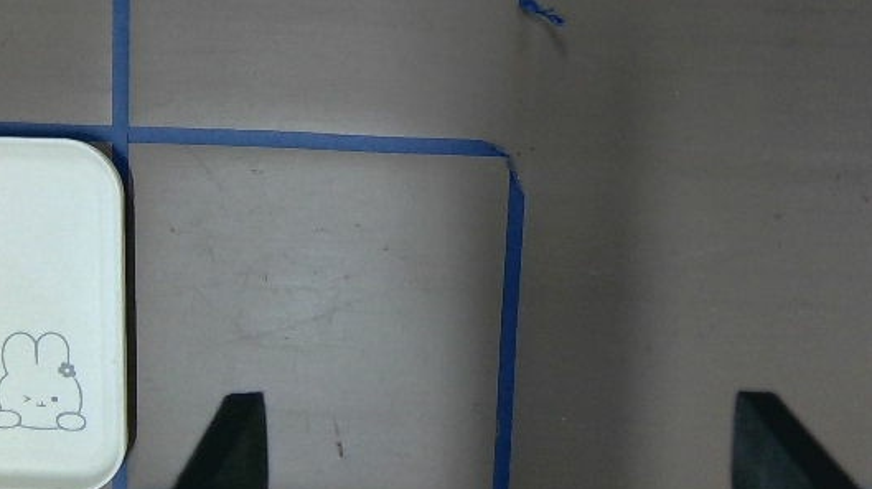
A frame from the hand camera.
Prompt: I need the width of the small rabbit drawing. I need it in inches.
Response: About 1.9 inches

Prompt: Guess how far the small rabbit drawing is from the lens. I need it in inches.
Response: About 18.7 inches

